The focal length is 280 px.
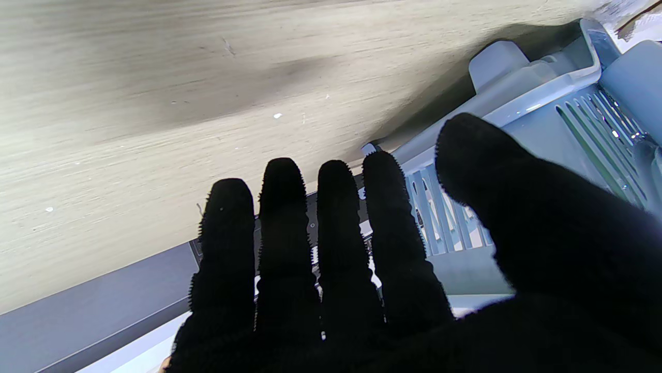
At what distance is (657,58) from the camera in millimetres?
245

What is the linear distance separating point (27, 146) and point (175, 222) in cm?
22.8

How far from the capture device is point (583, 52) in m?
0.28

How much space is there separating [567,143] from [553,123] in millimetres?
18

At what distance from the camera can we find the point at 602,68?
0.28m

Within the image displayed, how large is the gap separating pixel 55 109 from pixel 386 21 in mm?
153

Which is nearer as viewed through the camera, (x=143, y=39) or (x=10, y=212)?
(x=143, y=39)

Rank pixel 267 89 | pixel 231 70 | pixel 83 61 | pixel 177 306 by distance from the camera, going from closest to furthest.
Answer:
pixel 83 61
pixel 231 70
pixel 267 89
pixel 177 306

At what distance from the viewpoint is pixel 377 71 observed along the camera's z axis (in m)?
0.20

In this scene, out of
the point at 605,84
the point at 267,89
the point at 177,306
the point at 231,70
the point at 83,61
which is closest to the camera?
the point at 83,61

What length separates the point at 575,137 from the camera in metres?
0.21

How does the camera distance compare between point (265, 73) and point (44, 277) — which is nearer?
point (265, 73)

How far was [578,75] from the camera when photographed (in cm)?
22.1

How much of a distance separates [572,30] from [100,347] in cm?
80.0

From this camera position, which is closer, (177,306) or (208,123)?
(208,123)

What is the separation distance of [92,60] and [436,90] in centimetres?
27.7

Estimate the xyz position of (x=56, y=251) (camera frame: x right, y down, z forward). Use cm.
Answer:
(-25.0, 6.0, 25.1)

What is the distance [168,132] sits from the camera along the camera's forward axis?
156 millimetres

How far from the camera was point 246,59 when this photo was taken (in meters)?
0.13

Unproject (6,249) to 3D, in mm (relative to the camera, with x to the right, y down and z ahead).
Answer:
(-240, 48, 202)

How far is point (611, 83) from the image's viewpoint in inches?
10.83

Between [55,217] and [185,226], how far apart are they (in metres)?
0.19

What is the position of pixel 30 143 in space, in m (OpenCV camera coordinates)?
(-0.130, -0.018, 0.119)
